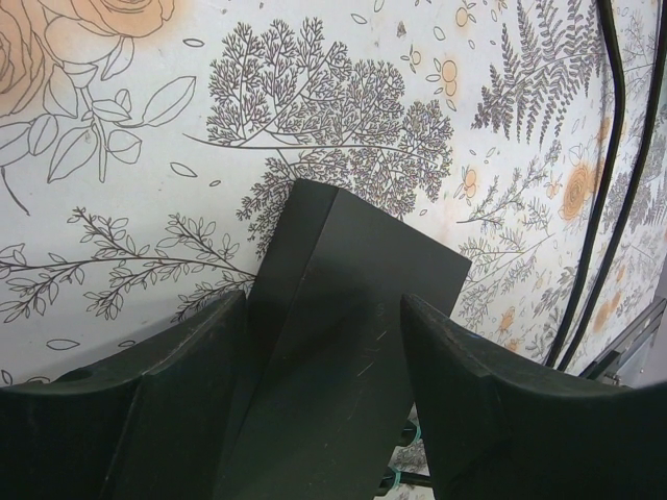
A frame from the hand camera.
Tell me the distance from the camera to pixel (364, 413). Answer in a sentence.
Pixel (364, 413) lies at roughly 18.2 centimeters from the camera.

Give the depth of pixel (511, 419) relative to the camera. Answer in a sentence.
Pixel (511, 419) is at a depth of 6.1 centimeters.

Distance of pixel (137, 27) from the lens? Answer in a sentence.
The depth at pixel (137, 27) is 10.9 centimeters.

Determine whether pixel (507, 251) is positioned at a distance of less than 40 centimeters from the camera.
yes

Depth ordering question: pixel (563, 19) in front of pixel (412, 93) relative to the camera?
no

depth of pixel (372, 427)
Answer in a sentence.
Pixel (372, 427) is at a depth of 18.9 centimeters.

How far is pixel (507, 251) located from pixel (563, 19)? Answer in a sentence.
The direct distance between pixel (507, 251) and pixel (563, 19) works out to 14.4 centimeters.

